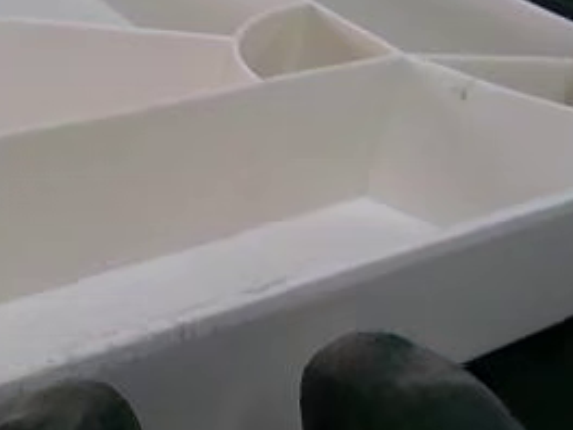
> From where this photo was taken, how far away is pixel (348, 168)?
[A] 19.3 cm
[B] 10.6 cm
A
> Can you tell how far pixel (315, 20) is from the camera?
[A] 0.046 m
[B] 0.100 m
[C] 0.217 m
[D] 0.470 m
C
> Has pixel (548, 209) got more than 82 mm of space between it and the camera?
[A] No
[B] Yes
B
